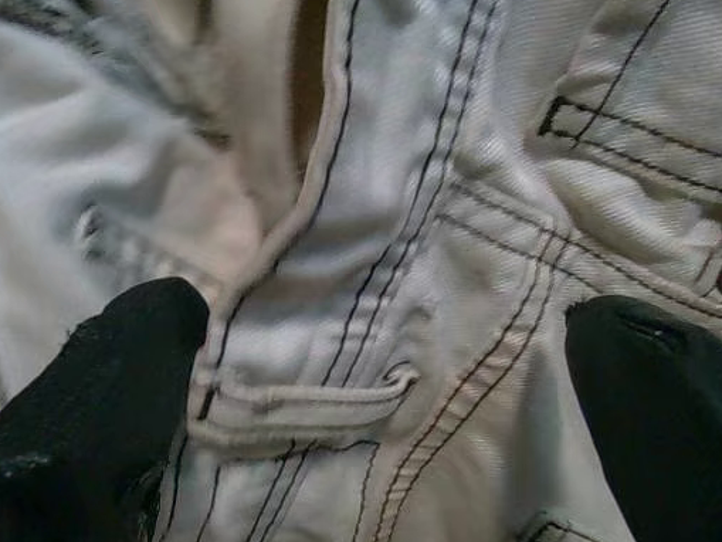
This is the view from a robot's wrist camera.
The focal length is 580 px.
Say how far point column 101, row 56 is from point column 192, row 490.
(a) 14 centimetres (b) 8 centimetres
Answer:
b
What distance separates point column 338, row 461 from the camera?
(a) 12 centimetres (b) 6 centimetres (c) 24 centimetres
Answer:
a
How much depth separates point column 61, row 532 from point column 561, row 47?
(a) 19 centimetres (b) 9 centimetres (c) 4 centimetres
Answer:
c
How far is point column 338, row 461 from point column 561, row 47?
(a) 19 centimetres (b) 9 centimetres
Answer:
b
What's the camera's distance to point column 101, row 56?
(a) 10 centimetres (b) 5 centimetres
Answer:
a
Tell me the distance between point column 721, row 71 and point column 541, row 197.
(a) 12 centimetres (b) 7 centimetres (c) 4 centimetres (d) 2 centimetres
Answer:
c
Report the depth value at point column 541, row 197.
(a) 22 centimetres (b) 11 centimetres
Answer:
b
